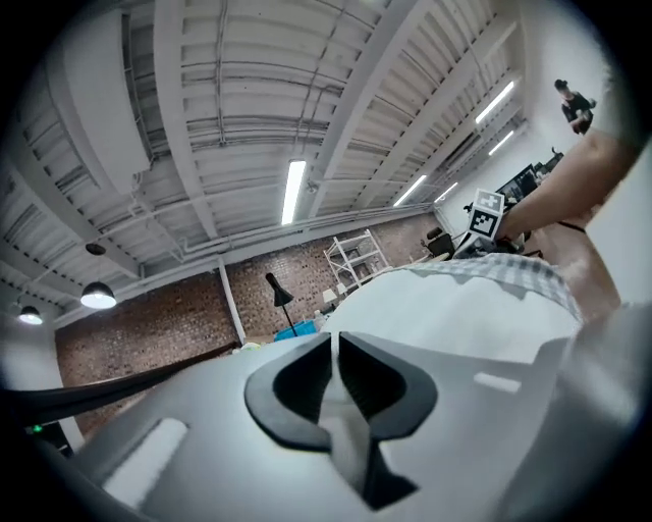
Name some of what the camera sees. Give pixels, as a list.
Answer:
- pillowcase (509, 268)

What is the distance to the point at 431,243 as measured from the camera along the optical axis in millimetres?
2884

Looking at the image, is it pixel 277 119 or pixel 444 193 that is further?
pixel 444 193

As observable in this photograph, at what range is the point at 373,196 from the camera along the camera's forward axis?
3442mm

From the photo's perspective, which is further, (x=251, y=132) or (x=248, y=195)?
(x=248, y=195)

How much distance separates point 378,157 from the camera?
8.921 feet

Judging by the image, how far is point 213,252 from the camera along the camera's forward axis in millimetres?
2508

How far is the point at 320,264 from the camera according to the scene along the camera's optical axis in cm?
332.0

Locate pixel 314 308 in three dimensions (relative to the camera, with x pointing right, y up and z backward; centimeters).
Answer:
(-31.1, -100.5, -288.6)

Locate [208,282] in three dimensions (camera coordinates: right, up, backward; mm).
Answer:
(-2233, -484, -2374)

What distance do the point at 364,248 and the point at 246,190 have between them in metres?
2.936

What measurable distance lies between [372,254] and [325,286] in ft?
3.945

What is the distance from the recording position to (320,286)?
311.0 centimetres

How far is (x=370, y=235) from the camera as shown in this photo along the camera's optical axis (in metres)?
3.337

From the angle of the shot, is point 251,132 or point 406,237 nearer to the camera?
point 251,132

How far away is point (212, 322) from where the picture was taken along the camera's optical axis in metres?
2.149

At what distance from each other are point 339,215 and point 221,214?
2421mm

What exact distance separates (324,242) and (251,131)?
260.5 cm
